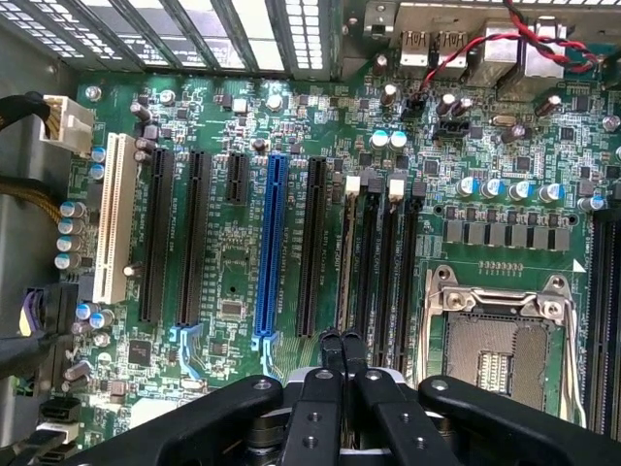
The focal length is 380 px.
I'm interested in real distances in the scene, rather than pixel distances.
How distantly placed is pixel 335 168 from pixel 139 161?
0.101m

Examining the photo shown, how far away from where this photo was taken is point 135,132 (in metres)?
0.203

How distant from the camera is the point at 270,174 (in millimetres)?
191

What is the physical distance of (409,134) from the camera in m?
0.197

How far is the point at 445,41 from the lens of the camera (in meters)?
0.181

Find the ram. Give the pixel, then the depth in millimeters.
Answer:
(345,262), 193 millimeters

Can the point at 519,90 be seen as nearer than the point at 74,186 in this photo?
Yes

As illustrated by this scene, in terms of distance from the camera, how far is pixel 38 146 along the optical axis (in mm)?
195

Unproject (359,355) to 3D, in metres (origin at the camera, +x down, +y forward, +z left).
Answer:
(0.042, 0.135, -0.018)

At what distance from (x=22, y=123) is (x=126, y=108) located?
48 millimetres

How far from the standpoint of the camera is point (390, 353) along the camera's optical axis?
0.631 ft

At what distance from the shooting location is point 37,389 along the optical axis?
0.181 meters

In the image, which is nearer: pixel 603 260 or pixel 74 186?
pixel 603 260

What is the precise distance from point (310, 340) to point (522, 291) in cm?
10.9

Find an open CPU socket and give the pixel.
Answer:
(496, 349)

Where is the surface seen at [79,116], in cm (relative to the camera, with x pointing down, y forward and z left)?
(-6.2, 19.4, 11.9)

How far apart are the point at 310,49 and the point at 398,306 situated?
0.129 metres

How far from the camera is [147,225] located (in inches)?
7.69

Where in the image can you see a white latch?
(353, 182)
